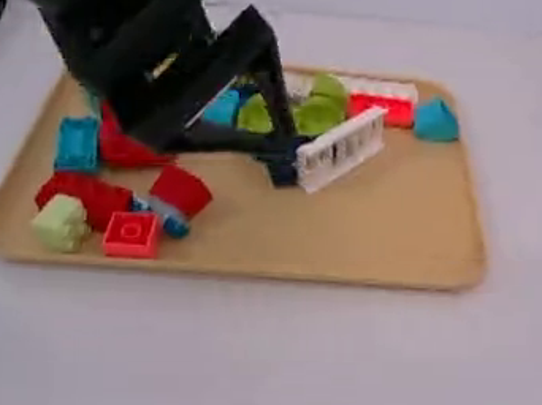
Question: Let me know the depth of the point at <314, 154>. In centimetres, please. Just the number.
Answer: 50.5

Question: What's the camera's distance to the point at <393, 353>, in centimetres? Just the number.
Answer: 42.1

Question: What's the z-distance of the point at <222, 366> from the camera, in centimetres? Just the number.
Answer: 41.2

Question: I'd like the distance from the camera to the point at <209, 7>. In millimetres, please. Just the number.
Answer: 739

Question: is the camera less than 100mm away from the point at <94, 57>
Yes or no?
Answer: No

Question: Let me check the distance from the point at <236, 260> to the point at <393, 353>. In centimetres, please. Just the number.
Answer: 13.5

